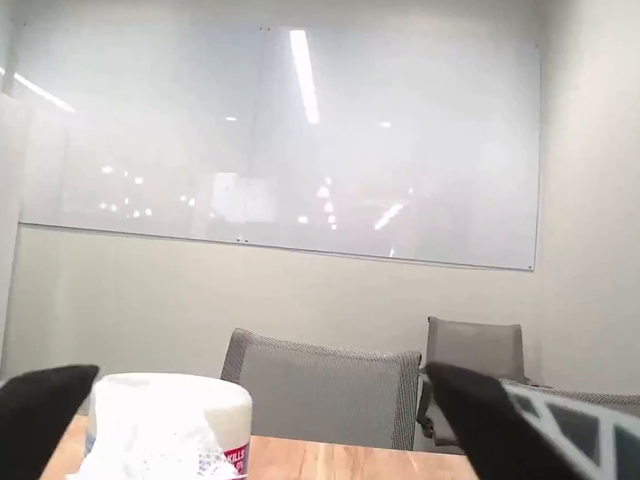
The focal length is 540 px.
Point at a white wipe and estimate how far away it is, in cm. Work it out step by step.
Location: (154, 448)
Edges: (90, 449), (232, 478)
Size in pixels = sqrt((232 - 90)^2 + (478 - 449)^2) = 145 px
Real size: about 7.7 cm
Depth = focal length * real size / size in pixels = 540 * 7.7 / 145 = 28.7 cm
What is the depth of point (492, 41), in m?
2.847
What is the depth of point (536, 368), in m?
2.543
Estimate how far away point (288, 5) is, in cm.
302.2
